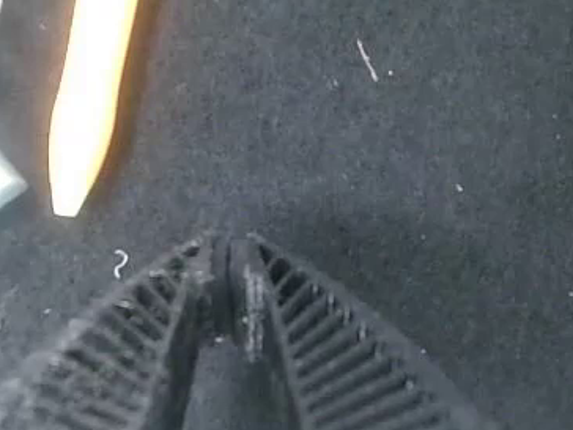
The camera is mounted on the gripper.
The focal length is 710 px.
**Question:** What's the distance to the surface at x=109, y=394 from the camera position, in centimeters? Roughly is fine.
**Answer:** Somewhere near 9 cm.

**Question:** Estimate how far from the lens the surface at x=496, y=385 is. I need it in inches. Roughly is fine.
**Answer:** About 6 in from the camera.

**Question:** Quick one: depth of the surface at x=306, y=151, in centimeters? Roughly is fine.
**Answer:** The surface at x=306, y=151 sits about 15 cm away.

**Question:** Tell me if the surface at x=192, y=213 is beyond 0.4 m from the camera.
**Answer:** No.

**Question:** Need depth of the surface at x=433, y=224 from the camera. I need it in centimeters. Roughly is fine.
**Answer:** 15 cm or so.

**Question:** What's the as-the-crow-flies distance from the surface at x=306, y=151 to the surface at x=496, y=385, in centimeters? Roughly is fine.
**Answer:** Looks like 6 cm.

